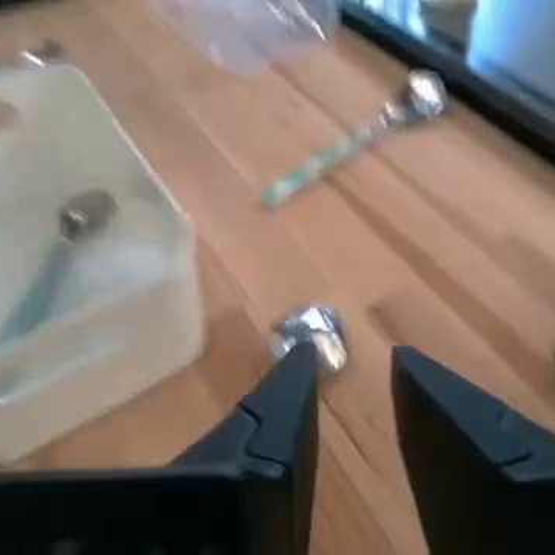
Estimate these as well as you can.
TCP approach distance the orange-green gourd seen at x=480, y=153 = Not visible.
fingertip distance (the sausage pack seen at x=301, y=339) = No sausage pack visible.
